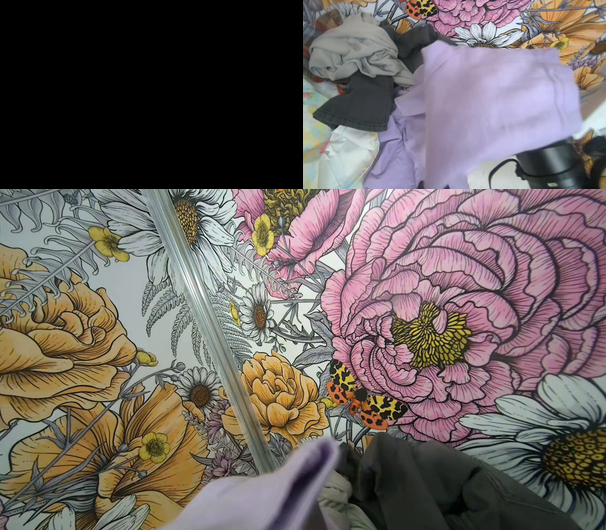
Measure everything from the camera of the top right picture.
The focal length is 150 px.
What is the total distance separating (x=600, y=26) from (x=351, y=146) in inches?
30.60

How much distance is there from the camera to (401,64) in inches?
16.49

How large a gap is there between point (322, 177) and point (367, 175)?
0.292 ft

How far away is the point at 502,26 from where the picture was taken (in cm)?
50.6

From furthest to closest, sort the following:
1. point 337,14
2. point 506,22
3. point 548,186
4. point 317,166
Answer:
point 506,22, point 337,14, point 317,166, point 548,186

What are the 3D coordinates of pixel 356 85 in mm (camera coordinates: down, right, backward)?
(-19, -211, -296)

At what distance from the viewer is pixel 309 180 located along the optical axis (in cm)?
23.1

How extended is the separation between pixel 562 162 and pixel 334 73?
1.354 ft

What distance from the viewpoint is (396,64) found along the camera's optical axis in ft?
1.195

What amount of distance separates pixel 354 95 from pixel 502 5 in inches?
17.67

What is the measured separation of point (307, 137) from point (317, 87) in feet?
0.350

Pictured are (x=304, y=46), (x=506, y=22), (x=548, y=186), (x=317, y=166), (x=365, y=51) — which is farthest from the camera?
(x=506, y=22)

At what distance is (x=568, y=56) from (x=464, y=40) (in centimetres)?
38.8

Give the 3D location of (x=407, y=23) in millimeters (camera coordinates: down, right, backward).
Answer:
(-209, -152, -468)

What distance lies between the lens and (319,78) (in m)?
0.315

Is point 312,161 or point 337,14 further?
point 337,14

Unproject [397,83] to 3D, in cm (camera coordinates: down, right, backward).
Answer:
(-2.6, -15.3, -37.8)

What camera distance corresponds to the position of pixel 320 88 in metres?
0.311

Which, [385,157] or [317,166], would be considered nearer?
[317,166]

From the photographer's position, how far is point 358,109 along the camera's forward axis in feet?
0.989

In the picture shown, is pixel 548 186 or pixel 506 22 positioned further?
pixel 506 22

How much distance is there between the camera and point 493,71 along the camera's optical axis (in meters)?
0.111

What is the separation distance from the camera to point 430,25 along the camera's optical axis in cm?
40.5
